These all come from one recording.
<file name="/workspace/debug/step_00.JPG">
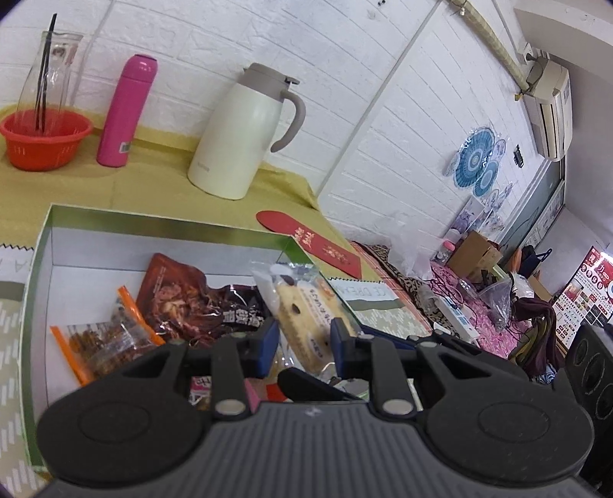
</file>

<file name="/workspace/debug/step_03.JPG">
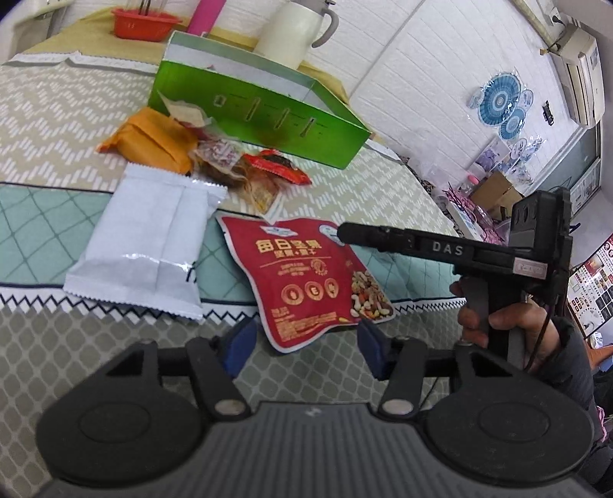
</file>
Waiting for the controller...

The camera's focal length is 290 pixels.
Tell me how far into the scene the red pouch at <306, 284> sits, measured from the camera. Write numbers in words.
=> nineteen centimetres
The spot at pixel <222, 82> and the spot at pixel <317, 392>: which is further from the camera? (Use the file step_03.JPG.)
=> the spot at pixel <222, 82>
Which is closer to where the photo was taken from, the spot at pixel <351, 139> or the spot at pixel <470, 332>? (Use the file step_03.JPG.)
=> the spot at pixel <470, 332>
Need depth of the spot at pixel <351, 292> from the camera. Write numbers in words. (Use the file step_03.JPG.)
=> twenty-two centimetres
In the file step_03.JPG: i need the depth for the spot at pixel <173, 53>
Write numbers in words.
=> thirty-two centimetres
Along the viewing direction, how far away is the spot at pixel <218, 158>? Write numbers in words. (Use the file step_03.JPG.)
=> twenty-one centimetres
